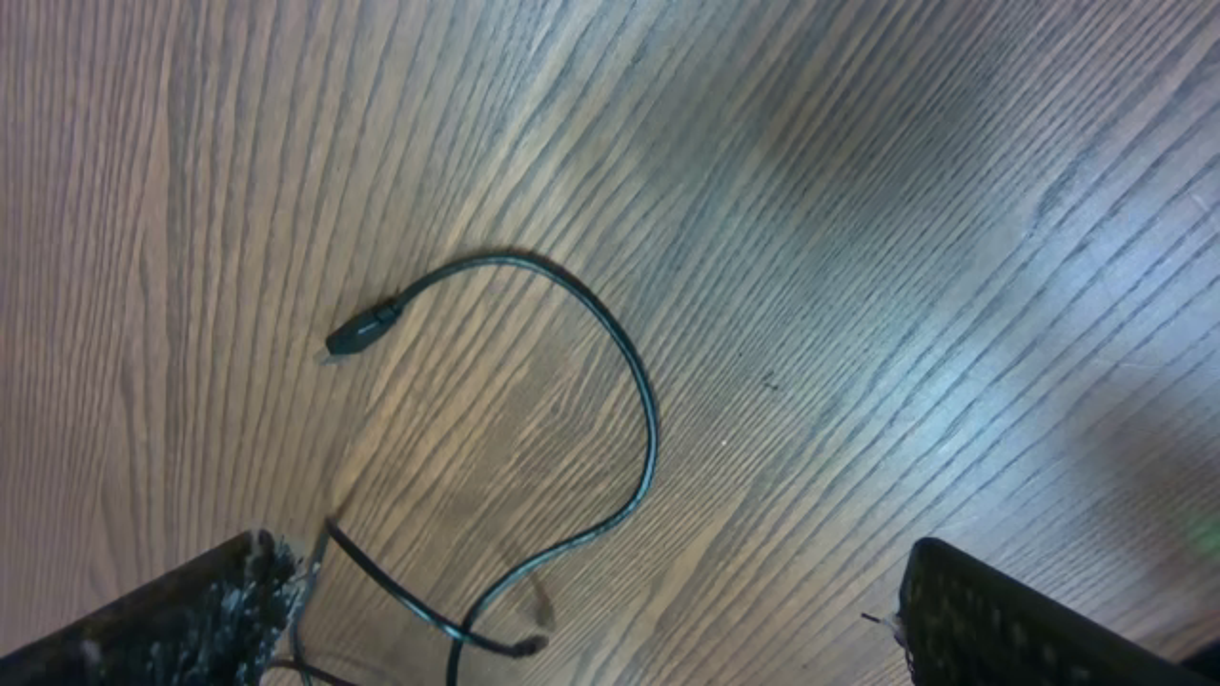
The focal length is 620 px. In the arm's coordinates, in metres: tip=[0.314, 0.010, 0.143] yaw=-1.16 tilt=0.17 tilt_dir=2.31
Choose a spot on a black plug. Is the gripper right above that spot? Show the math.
Black plug: at (366, 326)
Going straight down, the gripper lands at: (673, 243)
Gap right in the image ≈ -0.131 m
Gap up in the image ≈ -0.045 m
Image right, in the arm's axes = (cos(yaw), sin(yaw)) = (cos(-1.16), sin(-1.16)) = (0.399, -0.917)
Image up, in the arm's axes = (-sin(yaw), cos(yaw)) = (0.917, 0.399)
Move = gap right · image right + gap up · image up = -0.131 · (0.399, -0.917) + (-0.045) · (0.917, 0.399) = (-0.094, 0.102) m
New position = tip + move = (0.314, 0.010) + (-0.094, 0.102) = (0.220, 0.112) m
Length of the move = √((-0.094)² + 0.102²) = 0.139 m
Lined up (within 0.02 m)? 0.139 ≥ 0.02, so no
